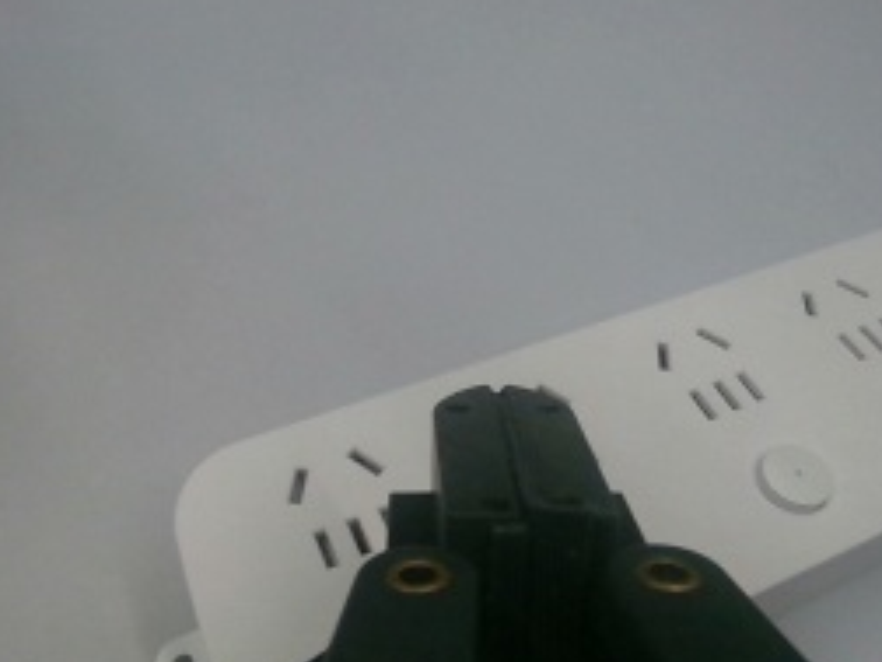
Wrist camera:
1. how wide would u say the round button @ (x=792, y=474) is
1.4 centimetres
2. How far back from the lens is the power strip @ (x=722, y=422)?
15.8 centimetres
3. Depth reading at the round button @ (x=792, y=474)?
14.9 centimetres
